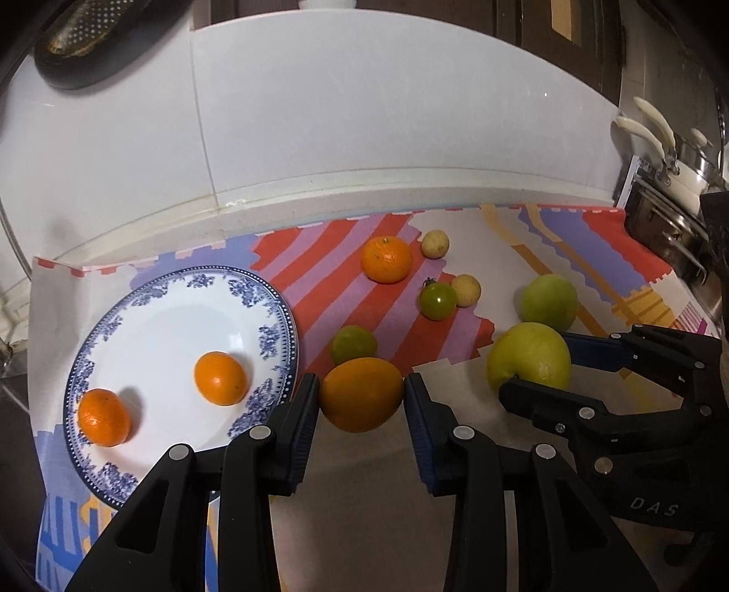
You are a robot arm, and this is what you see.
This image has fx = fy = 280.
3D distance between pixel column 306, row 188 and pixel column 328, row 347 ... 181 mm
pixel column 248, row 328 or pixel column 275, row 271 nearer camera ... pixel column 248, row 328
sensor-to-pixel column 306, row 188 distance ... 277 mm
